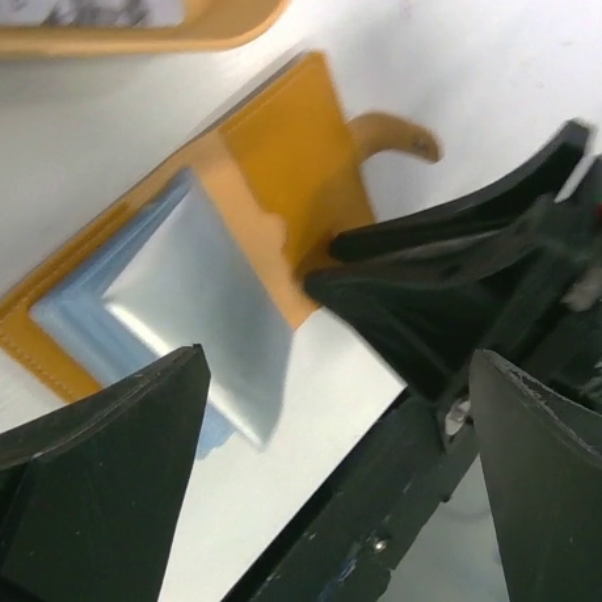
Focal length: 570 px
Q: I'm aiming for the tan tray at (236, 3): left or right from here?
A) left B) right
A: A) left
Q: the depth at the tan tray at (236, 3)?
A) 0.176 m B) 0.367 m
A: A) 0.176 m
